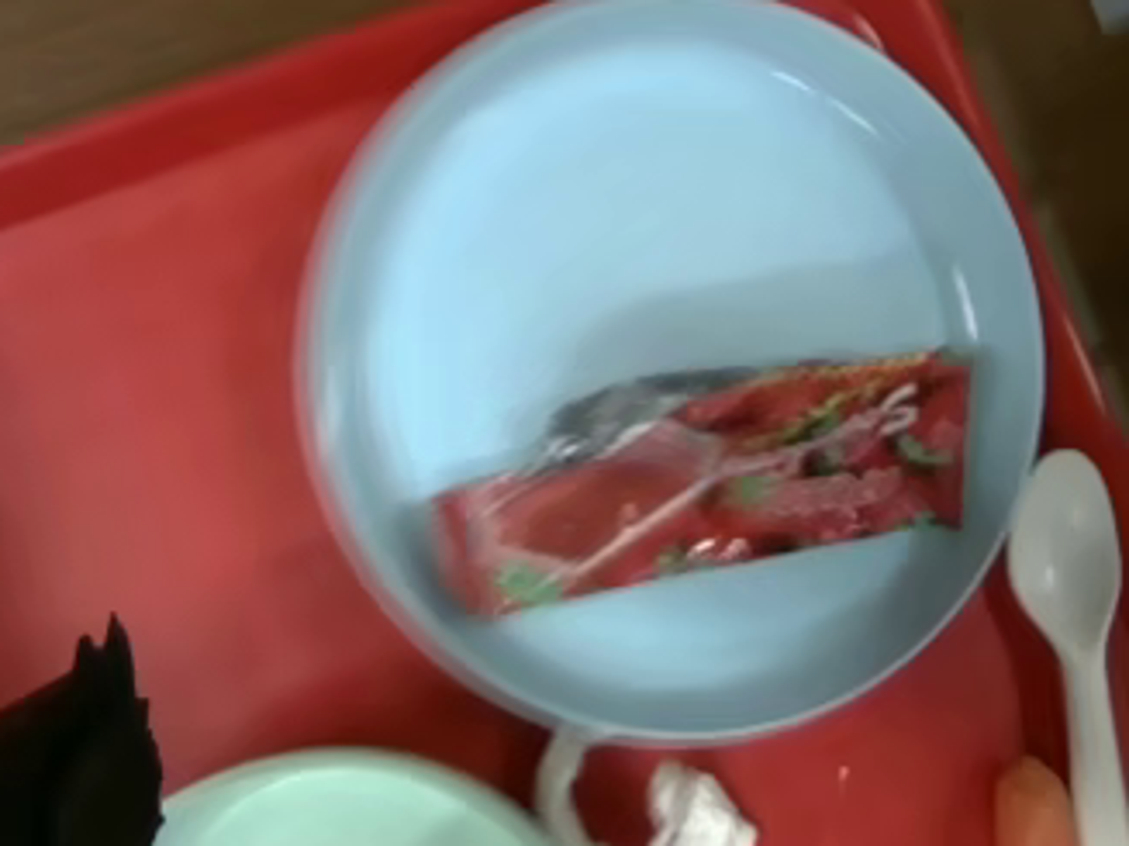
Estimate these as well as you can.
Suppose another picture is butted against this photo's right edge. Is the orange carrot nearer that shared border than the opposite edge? yes
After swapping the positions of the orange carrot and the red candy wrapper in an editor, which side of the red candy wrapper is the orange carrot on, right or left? left
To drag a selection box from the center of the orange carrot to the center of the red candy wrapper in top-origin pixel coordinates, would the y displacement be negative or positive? negative
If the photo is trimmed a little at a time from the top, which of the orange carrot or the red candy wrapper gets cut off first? the red candy wrapper
